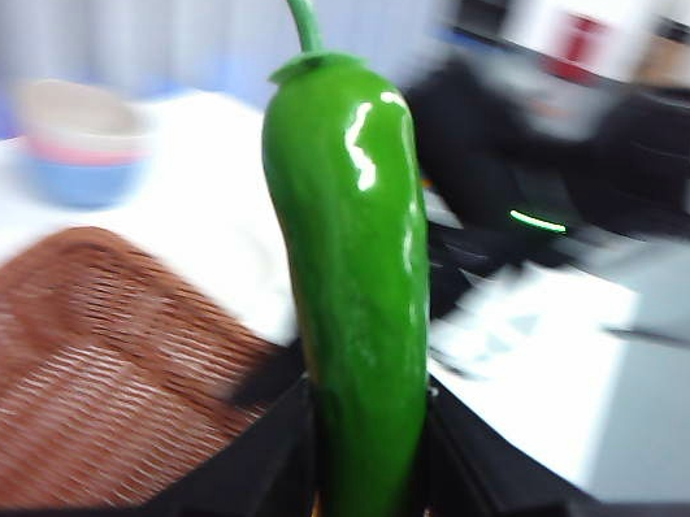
dist point (382, 478) to the green cucumber @ (354, 286), in centimetres? Tell me briefly. -> The distance is about 3.7cm.
If you stretched a string from point (99, 299) straight to point (273, 504), how long would it be, in centimetres? Tell me briefly. -> About 35.7cm apart.
Please report the distance between the lens and point (330, 159). Give it in centimetres. Tell me briefly. -> About 9.6cm.
